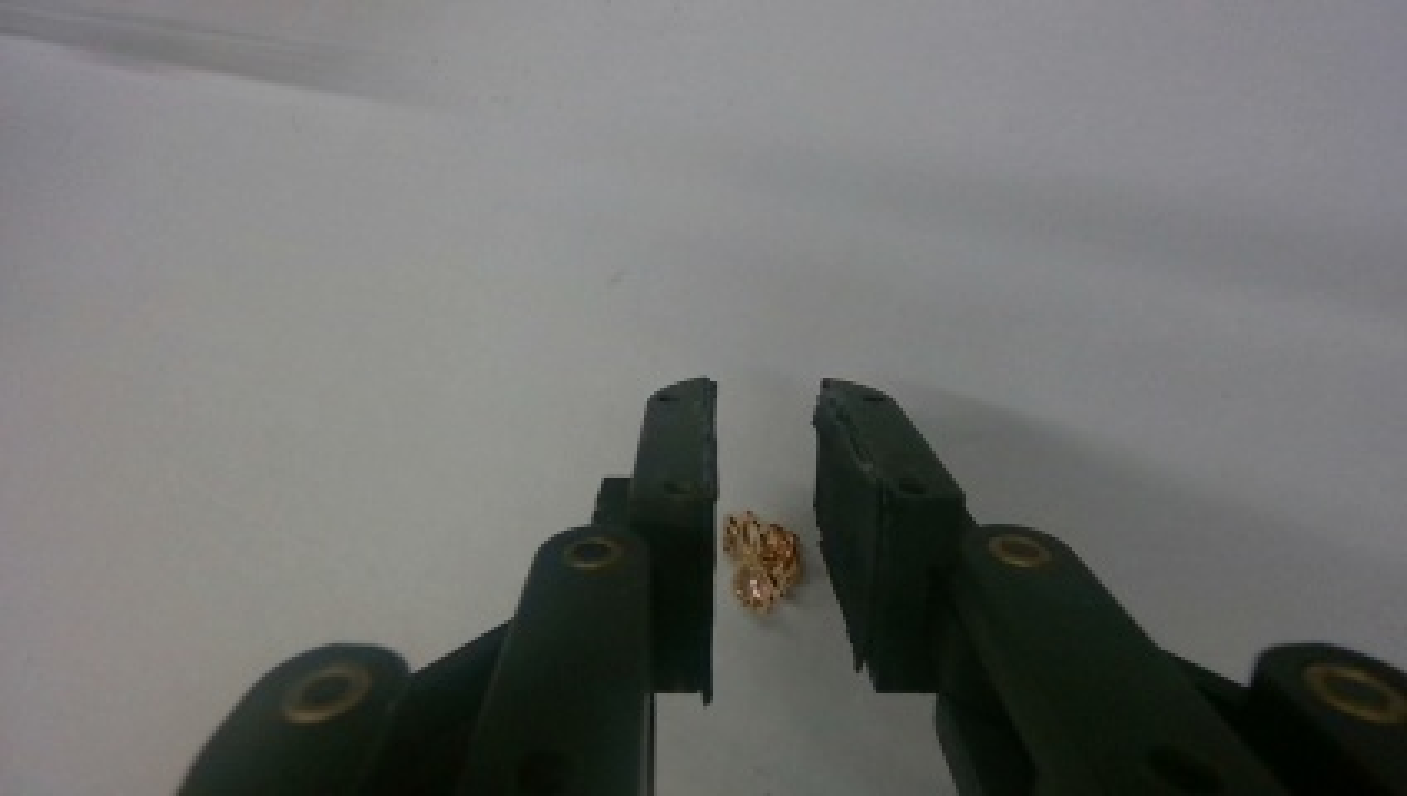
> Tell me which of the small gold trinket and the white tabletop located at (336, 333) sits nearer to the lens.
The small gold trinket is in front.
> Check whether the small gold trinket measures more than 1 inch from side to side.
no
